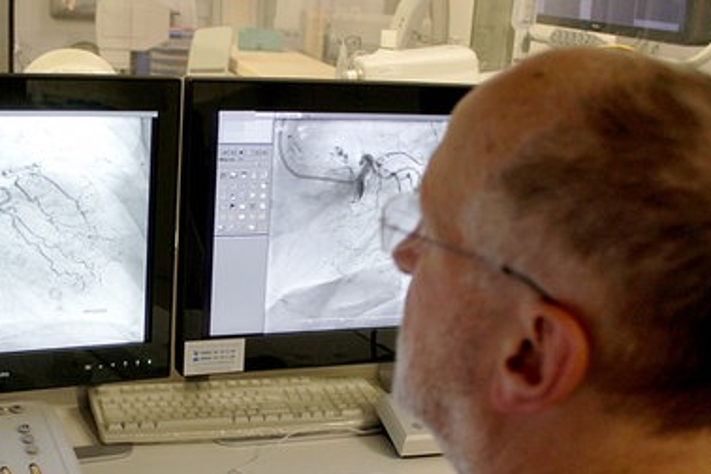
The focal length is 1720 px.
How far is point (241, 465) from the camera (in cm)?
200.9
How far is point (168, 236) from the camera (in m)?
1.966
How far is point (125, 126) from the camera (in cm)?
189.4
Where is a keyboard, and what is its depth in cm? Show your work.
Pixel: (232, 407)
Edge pixels: (93, 414), (379, 399)
Span in the image = sqrt((379 - 93)**2 + (414 - 399)**2) = 286 px
Real span ~ 34.9 cm
Depth = focal length * real span / span in the image = 1720 * 34.9 / 286 = 209.9 cm
